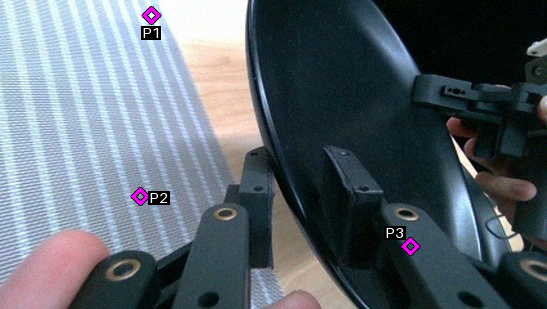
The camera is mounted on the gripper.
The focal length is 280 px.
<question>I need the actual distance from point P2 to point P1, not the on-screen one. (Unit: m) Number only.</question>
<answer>0.181</answer>
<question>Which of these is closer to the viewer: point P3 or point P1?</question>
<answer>point P3</answer>
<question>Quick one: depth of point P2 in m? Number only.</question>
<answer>0.177</answer>
